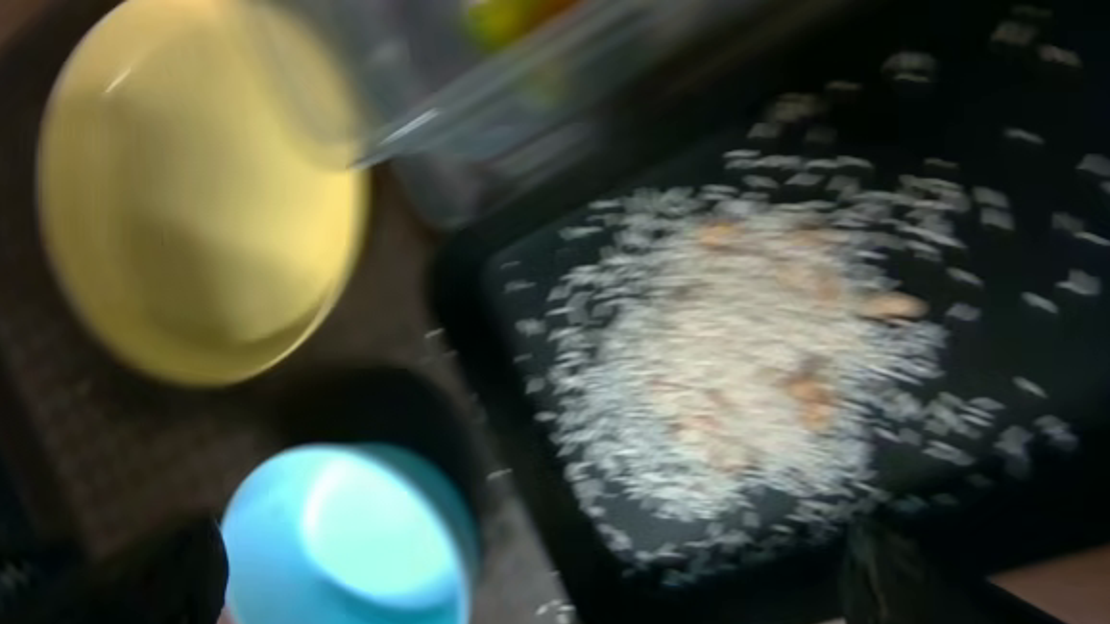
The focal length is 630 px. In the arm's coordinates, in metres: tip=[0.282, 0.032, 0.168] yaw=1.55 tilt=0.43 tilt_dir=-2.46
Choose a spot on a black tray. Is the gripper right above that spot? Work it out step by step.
Black tray: pixel (1011, 525)
Going straight down, the gripper lands at: (644, 384)
Error right in the image: about 0.130 m
Error up in the image: about -0.039 m
Image right, in the arm's axes = (cos(yaw), sin(yaw)) = (cos(1.55), sin(1.55)) = (0.021, 1.000)
Image up, in the arm's axes = (-sin(yaw), cos(yaw)) = (-1.000, 0.021)
Move = error right * image right + error up * image up = 0.130 * (0.021, 1.000) + (-0.039) * (-1.000, 0.021) = (0.042, 0.129) m
New position = tip + move = (0.282, 0.032) + (0.042, 0.129) = (0.324, 0.161) m
Distance to move = sqrt(0.042^2 + 0.129^2) = 0.136 m
Lined up (within 0.02 m)? 0.136 >= 0.02, so no
